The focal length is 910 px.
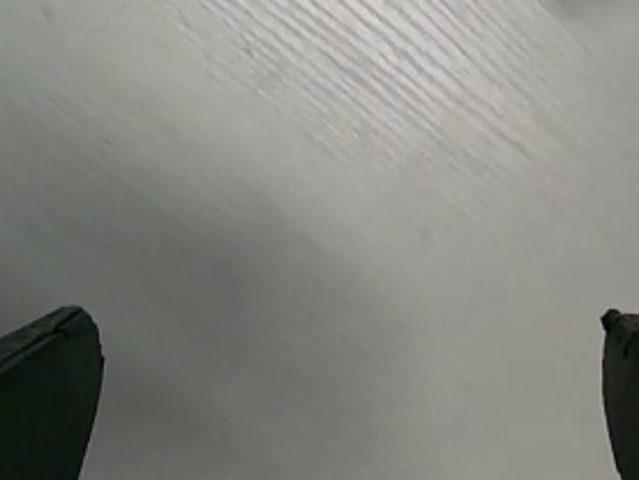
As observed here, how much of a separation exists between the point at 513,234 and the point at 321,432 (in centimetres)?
7.8

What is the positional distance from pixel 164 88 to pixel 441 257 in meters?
0.088

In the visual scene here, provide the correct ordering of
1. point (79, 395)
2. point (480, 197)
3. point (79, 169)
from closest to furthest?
point (79, 395), point (79, 169), point (480, 197)

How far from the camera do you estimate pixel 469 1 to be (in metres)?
0.240

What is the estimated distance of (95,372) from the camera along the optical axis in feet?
0.502

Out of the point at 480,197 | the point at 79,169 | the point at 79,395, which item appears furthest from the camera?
the point at 480,197

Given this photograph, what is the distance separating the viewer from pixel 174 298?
242 millimetres

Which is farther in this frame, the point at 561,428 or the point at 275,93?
the point at 561,428

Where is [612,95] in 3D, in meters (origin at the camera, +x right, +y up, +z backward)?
(0.084, 0.041, -0.253)

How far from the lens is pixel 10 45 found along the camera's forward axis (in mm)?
222

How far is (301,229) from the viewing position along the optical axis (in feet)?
0.801

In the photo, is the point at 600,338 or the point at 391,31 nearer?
the point at 391,31

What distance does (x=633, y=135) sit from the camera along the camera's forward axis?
0.841 ft

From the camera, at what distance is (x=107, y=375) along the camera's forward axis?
0.795 feet

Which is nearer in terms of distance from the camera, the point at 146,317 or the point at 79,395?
the point at 79,395

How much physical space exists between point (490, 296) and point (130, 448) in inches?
4.24

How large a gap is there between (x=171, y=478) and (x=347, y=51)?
0.125 metres

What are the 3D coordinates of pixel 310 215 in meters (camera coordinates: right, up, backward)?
(-0.002, 0.007, -0.244)

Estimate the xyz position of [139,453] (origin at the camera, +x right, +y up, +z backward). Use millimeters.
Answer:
(-48, -57, -248)

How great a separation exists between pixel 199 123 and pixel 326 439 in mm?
95

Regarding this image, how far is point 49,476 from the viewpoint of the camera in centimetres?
13.1

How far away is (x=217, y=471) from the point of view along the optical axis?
0.253 m
